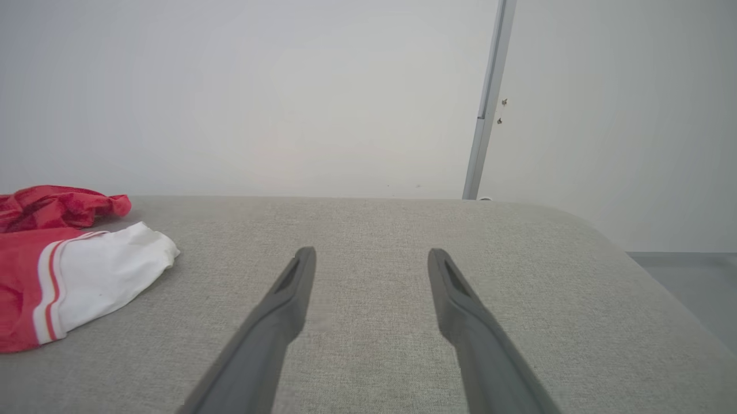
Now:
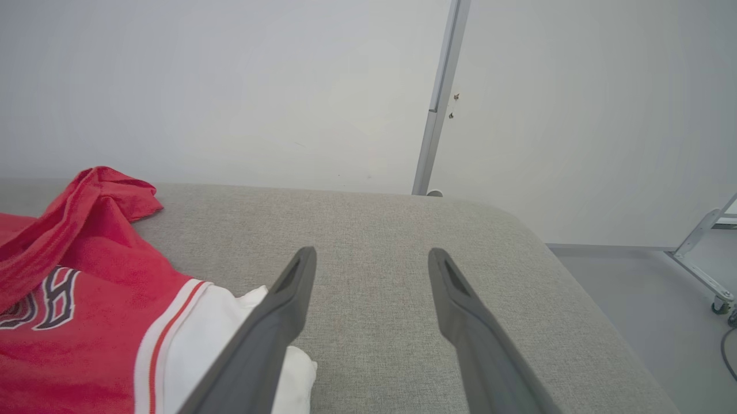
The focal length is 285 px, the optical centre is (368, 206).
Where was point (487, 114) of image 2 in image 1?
[538, 117]
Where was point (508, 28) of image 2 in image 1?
[555, 30]
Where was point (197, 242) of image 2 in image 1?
[267, 242]
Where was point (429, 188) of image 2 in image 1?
[479, 195]
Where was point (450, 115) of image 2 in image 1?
[498, 120]
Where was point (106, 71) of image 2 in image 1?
[181, 98]
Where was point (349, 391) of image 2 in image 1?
[429, 381]
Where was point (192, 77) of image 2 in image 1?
[255, 100]
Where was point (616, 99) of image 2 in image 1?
[679, 94]
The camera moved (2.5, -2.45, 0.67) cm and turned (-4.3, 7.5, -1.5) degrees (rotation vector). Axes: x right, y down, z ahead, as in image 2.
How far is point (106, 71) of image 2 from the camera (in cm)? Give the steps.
In image 1: (181, 98)
Lens distortion: too large to triangulate
Estimated depth: about 44.0 cm
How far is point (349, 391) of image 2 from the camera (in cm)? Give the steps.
In image 1: (429, 381)
Lens distortion: small
Without the rotation = (429, 381) rotated by (4.3, -7.5, 1.5) degrees = (385, 351)
Disparity in y = 351 - 391 = -40 px
Pixels from centre = 351 - 206 = 145 px
Depth = (focal length * move down - pixels from centre * move ahead) / disparity = (285 * (-2.45) - 145 * 0.67) / (-40) = (-698.25 - 97.15) / (-40) = -795.4 / (-40) = 19.9 cm
